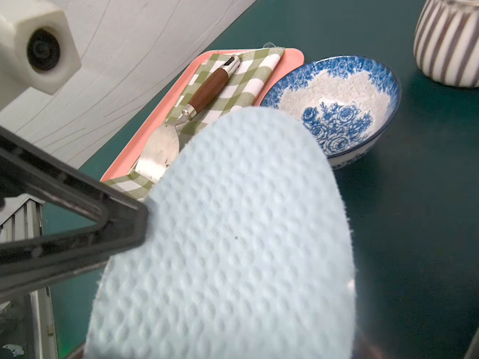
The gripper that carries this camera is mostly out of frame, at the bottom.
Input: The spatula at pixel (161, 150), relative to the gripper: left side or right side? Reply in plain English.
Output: For the spatula, it's left.
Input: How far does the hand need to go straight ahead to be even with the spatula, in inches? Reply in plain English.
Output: About 11.0 in along the axis.
